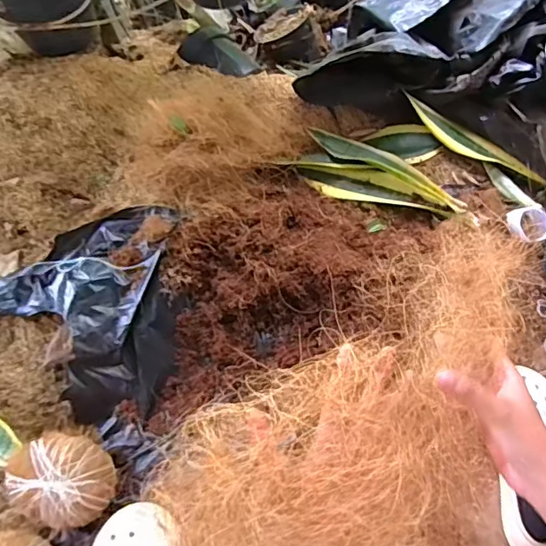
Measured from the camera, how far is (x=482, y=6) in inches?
35.61

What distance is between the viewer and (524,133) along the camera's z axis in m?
0.887

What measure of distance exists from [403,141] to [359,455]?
68.8 cm

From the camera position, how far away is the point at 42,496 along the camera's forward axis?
2.411ft

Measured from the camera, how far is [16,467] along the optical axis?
750 mm

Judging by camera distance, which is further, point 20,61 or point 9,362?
point 20,61

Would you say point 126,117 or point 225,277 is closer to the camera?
point 225,277

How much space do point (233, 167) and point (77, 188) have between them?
0.843ft

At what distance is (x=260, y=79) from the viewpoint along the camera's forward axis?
3.269 feet

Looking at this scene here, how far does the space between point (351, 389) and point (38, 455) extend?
1.672 feet

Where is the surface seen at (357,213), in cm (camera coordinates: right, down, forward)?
(15.1, -10.4, 86.0)

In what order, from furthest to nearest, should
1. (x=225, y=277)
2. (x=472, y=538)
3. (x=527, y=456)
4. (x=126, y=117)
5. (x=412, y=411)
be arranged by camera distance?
(x=126, y=117)
(x=225, y=277)
(x=472, y=538)
(x=412, y=411)
(x=527, y=456)

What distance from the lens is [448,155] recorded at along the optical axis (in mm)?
914

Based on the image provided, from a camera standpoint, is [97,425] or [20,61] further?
[20,61]

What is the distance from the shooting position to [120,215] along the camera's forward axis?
2.849 ft

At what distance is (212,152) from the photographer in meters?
0.855

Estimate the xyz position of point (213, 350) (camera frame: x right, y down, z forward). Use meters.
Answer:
(-0.075, 0.112, 0.822)

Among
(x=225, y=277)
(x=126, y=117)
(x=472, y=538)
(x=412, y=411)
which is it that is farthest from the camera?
(x=126, y=117)

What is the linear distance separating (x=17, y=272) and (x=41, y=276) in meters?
0.050

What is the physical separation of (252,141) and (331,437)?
0.616m

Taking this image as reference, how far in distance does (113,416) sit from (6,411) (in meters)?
0.137

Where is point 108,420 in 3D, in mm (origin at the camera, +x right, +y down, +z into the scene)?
(-217, 206, 827)

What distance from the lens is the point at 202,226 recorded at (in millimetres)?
831
